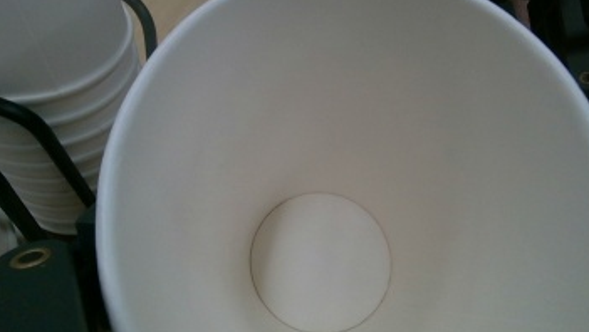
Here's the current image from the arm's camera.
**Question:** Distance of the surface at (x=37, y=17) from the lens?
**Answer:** roughly 124 mm

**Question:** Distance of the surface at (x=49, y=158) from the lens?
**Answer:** roughly 163 mm

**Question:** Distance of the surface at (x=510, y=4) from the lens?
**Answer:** roughly 157 mm

